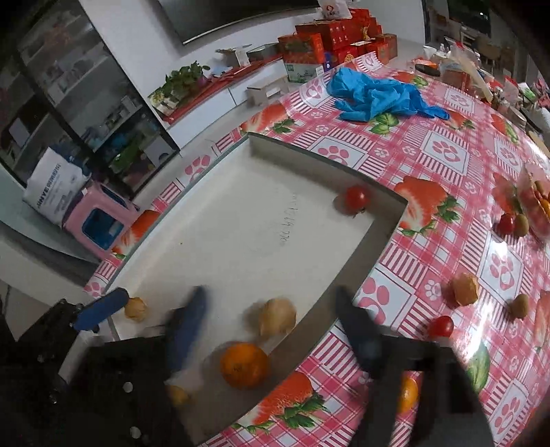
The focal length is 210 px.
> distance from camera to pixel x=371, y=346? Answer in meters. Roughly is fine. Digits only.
0.07
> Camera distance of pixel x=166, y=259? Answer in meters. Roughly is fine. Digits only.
0.23
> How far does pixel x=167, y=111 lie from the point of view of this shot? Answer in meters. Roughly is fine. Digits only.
1.16
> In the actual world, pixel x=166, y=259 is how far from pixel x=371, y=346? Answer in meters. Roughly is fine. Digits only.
0.23
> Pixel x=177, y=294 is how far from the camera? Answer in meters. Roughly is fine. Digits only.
0.21
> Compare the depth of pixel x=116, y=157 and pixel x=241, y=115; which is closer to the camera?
pixel x=116, y=157
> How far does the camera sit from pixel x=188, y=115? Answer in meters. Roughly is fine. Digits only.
1.20
